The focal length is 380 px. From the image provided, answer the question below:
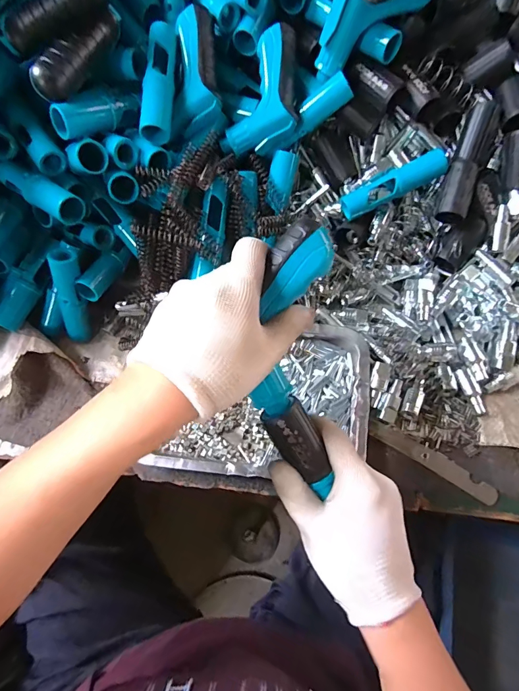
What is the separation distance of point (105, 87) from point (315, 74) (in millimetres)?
233

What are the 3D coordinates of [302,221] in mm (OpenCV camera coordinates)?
(54, -156, 476)

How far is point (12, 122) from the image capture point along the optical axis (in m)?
0.394

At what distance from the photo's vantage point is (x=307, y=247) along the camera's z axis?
265 millimetres

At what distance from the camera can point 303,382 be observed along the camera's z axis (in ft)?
1.442

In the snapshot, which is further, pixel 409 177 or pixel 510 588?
pixel 510 588

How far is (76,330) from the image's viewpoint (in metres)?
0.463

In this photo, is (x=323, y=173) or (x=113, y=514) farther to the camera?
(x=113, y=514)

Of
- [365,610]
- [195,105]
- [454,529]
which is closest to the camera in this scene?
[365,610]

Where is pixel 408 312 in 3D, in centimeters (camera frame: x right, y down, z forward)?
(18.3, -4.1, 46.3)

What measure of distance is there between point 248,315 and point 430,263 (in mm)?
332

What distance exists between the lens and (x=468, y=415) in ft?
1.388

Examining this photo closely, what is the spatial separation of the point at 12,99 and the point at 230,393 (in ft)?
1.313

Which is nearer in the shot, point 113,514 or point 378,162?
point 378,162

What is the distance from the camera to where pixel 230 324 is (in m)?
0.232

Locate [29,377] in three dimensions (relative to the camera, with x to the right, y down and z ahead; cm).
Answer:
(-26.9, 3.7, 44.2)

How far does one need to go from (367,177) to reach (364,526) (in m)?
0.388

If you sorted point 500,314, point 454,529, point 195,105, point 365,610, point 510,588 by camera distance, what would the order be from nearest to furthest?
point 365,610
point 195,105
point 500,314
point 454,529
point 510,588

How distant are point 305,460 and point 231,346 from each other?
4.36 inches

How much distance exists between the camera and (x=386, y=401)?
1.394ft

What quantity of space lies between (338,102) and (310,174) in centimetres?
8.9

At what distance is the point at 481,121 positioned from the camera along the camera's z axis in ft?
1.370

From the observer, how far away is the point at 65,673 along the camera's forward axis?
0.445 metres
